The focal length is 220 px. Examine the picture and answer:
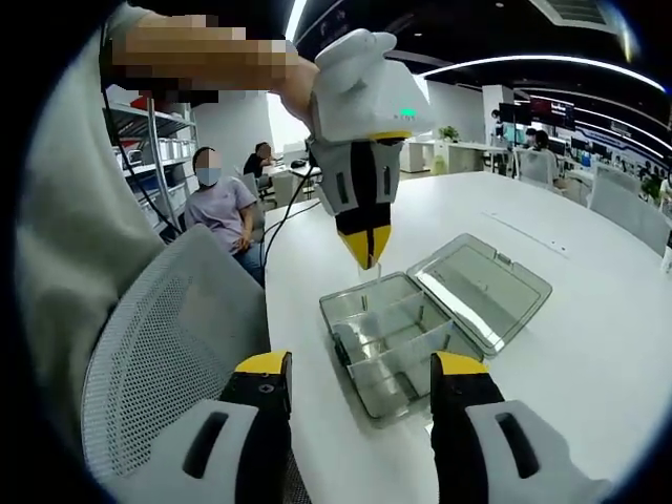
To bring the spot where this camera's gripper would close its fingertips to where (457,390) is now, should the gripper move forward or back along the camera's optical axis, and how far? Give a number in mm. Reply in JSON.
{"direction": "back", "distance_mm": 61}

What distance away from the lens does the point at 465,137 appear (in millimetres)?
4383

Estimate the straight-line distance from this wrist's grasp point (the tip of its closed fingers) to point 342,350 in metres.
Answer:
0.087

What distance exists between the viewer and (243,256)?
112.3 cm

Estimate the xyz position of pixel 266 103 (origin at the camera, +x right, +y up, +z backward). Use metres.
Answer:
(-1.519, 2.670, -2.971)

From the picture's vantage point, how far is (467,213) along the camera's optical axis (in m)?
0.557

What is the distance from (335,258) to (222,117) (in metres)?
4.055

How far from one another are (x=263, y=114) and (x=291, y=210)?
3512 mm

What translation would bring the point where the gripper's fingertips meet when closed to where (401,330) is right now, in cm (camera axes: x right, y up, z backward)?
(4.9, -3.7, -13.5)

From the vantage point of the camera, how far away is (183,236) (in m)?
0.242

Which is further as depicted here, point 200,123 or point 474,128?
point 474,128

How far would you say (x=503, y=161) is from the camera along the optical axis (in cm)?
301.9

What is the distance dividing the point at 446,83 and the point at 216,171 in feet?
17.596

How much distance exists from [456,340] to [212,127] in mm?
4316

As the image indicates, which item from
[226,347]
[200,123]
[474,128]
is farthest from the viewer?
[474,128]

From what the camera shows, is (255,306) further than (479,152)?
No

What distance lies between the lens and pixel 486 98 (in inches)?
143.19

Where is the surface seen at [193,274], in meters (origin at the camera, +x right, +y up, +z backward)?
(-0.211, -0.024, -0.237)

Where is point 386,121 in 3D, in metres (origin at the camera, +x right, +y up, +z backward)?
(0.019, 0.074, -0.105)

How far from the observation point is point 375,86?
3.75 inches

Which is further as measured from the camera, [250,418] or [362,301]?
[362,301]

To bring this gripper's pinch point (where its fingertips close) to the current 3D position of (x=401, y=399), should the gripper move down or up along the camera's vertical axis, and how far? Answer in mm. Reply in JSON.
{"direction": "down", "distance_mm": 87}

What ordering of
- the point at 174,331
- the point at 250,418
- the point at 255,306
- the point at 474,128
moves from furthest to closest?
the point at 474,128 → the point at 255,306 → the point at 174,331 → the point at 250,418

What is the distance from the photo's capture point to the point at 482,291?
23.3 centimetres

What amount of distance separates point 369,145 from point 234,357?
11.07 inches

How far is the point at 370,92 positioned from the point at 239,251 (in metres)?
1.216

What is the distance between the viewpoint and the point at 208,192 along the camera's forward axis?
1.075 metres
